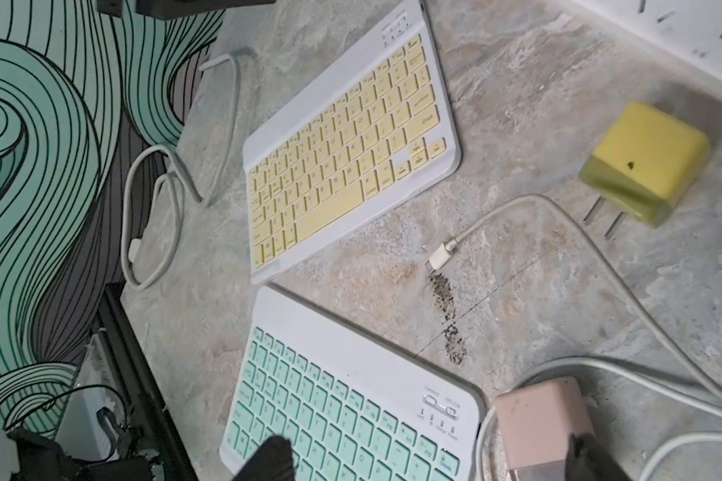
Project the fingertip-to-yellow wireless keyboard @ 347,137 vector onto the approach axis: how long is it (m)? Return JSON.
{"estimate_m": 0.300}
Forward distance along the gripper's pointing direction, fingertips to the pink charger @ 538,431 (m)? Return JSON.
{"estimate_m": 0.087}
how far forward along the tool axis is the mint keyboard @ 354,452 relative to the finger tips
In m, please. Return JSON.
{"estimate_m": 0.147}
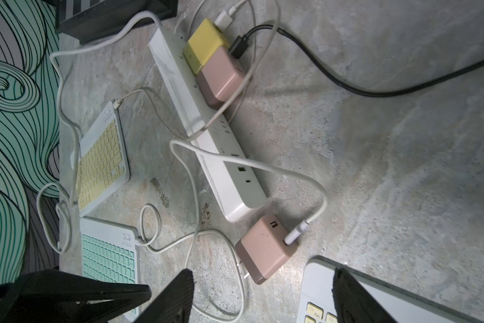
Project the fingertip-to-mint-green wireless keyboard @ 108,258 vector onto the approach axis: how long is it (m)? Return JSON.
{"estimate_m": 0.204}
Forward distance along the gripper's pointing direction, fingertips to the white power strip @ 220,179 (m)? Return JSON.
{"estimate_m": 0.086}
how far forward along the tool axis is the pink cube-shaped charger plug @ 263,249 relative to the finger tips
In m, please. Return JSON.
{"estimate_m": 0.060}
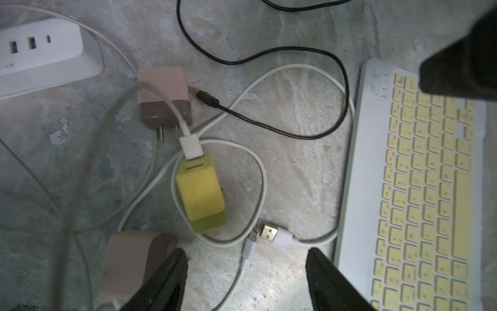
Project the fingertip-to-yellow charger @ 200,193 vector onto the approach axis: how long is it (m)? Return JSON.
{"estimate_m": 0.043}
